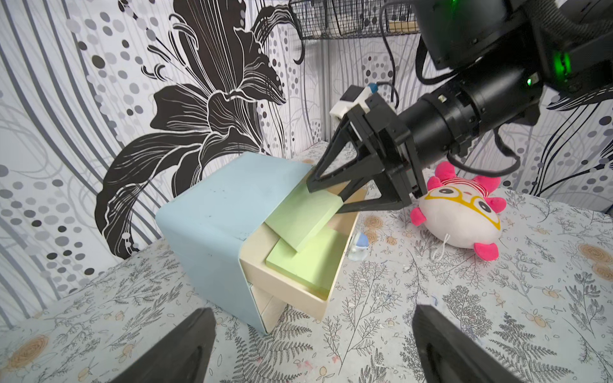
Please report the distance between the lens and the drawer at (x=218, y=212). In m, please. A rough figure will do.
about 0.24 m

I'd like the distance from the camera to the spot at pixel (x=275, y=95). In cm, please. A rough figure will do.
about 61 cm

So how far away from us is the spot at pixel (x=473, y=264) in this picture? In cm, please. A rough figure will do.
about 35 cm

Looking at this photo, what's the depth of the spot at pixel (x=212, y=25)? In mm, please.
about 441 mm

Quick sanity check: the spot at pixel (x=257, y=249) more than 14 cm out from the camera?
yes

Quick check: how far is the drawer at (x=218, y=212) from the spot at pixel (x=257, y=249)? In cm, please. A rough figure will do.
about 6 cm

